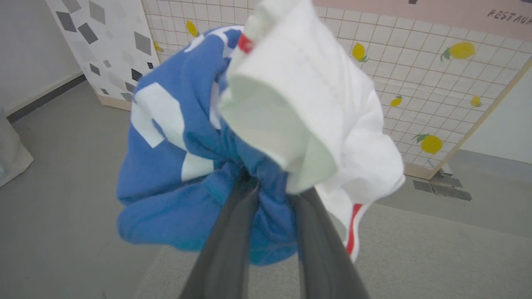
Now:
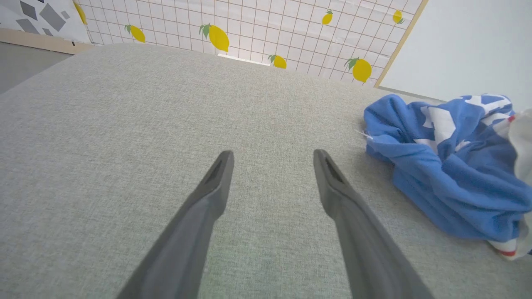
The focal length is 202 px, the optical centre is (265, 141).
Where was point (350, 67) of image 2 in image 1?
[418, 141]
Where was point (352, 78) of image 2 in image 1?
[420, 150]
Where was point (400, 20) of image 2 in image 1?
[479, 104]
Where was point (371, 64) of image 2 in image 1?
[442, 139]
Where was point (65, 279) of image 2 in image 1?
out of view
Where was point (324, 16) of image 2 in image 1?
[393, 100]
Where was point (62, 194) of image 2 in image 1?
out of view
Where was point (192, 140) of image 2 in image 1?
out of view
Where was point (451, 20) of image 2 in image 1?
out of view
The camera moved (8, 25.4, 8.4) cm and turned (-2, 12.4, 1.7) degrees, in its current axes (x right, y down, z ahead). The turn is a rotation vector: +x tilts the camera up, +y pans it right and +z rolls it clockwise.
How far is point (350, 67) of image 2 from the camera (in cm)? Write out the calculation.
In image 1: (418, 141)
Lens distortion: small
With the camera's turn undone = (418, 141) rotated by (2, -12.4, -1.7) degrees = (358, 131)
Parallax in y = 131 - 67 = 64 px
Pixels from centre = 131 - 141 = -10 px
Depth = (focal length · move down - pixels from centre · move ahead) / parallax = (202 · 25.4 - (-10) · 8.4) / 64 = (5130.8 - (-84)) / 64 = 5214.8 / 64 = 81.5 cm
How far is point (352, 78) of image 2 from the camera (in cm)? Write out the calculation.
In image 1: (420, 150)
Lens distortion: small
With the camera's turn undone = (420, 150) rotated by (2, -12.4, -1.7) degrees = (360, 139)
Parallax in y = 139 - 78 = 61 px
Pixels from centre = 139 - 141 = -2 px
Depth = (focal length · move down - pixels from centre · move ahead) / parallax = (202 · 25.4 - (-2) · 8.4) / 61 = (5130.8 - (-16.8)) / 61 = 5147.6 / 61 = 84.4 cm
